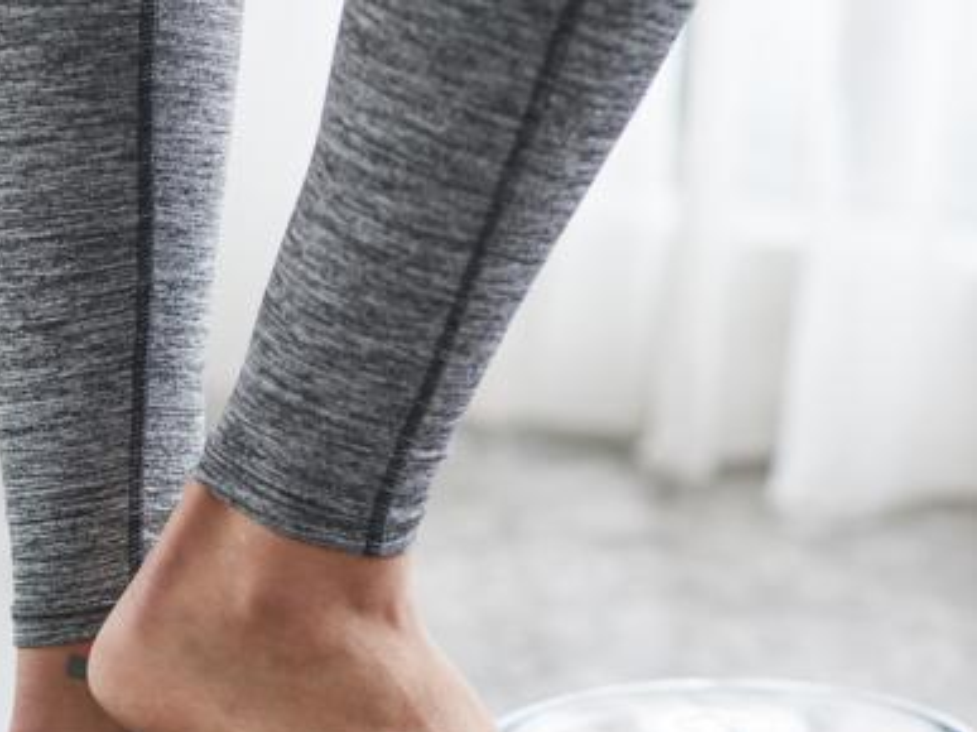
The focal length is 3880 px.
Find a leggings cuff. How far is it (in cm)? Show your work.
Pixel: (299, 508)
Edge pixels: (193, 470), (407, 549)
Size in the image = √((407 - 193)² + (549 - 470)²) = 228 px
True size ≈ 7.5 cm
Distance from the camera = focal length · true size / size in the image = 3880 · 7.5 / 228 = 127.6 cm
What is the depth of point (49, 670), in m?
1.37
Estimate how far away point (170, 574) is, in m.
1.30
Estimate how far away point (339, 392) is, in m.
1.25
